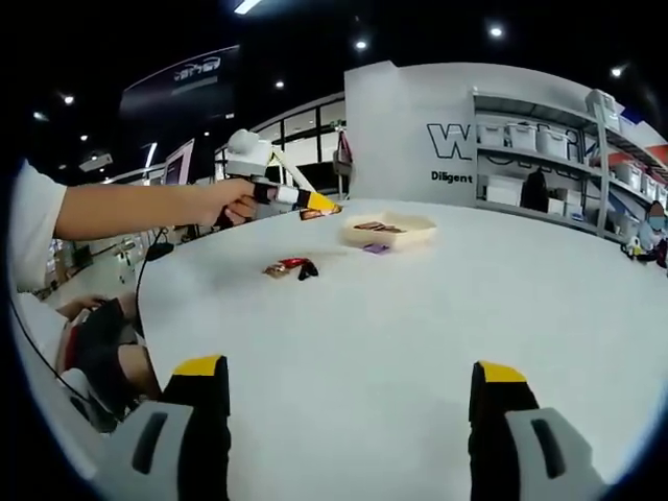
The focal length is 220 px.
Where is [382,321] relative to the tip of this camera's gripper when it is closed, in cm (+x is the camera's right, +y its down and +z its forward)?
(2.4, 0.1, 7.7)

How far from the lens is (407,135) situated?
7.580 ft

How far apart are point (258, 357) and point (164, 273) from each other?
353 mm

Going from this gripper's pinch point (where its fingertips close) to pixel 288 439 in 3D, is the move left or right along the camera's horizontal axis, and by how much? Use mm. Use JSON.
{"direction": "left", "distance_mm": 45}

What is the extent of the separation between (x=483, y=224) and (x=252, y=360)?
69.7 cm

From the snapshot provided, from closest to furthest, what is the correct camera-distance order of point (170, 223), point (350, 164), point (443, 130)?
point (170, 223)
point (443, 130)
point (350, 164)

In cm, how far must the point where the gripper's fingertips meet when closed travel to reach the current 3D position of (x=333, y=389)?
3.8

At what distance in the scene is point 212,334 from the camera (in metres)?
0.18

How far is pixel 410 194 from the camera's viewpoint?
258.7cm

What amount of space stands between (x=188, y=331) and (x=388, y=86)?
3.11m

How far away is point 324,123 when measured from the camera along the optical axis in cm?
332.1

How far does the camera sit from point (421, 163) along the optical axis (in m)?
2.38

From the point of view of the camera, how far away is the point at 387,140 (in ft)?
8.00

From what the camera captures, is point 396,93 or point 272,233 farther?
point 396,93

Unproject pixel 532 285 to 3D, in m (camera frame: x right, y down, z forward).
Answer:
(0.271, 0.032, 0.234)

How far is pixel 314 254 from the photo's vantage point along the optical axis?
39.3cm

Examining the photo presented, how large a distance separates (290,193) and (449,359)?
0.925 feet

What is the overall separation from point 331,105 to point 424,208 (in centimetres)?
340.9

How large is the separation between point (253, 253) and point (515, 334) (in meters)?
0.45

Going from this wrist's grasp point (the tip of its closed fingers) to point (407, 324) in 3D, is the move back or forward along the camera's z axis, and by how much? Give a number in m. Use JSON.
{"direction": "forward", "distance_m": 0.070}

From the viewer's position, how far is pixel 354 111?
2.44 meters

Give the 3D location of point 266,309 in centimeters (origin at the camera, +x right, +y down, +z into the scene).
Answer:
(-8.8, 5.1, 23.1)

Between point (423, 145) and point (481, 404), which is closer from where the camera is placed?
point (481, 404)

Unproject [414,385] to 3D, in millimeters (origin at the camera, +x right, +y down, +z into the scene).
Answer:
(48, 85, 131)

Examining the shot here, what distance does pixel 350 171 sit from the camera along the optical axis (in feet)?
8.62

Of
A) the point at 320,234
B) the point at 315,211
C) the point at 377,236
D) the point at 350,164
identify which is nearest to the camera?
the point at 315,211
